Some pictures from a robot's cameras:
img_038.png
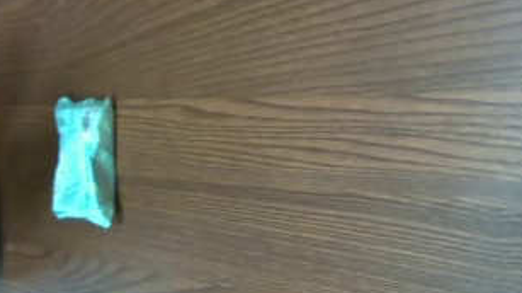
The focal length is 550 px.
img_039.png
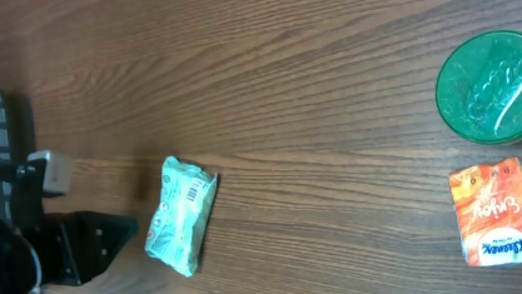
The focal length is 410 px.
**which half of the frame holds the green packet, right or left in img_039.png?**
left

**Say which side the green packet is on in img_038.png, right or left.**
left

